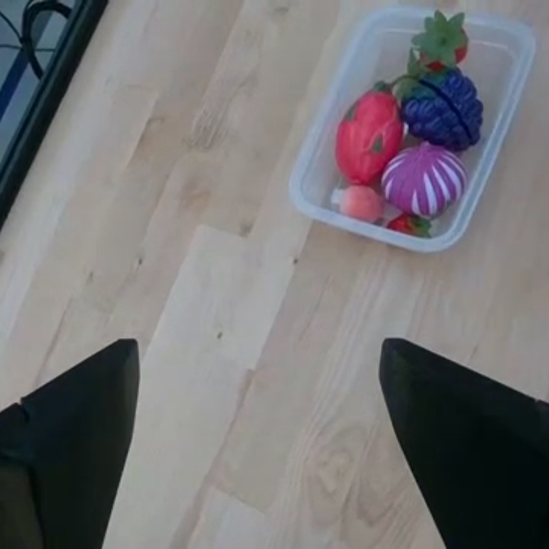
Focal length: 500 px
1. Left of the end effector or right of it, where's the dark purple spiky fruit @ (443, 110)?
Right
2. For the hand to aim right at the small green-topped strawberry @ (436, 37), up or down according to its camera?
Up
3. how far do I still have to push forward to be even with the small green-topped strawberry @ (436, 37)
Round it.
0.27 m
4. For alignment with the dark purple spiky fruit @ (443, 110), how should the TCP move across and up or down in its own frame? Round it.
Right 0.14 m; up 0.05 m
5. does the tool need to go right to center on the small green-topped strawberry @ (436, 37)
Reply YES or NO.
YES
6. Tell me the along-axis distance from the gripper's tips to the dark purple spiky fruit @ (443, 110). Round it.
0.25 m
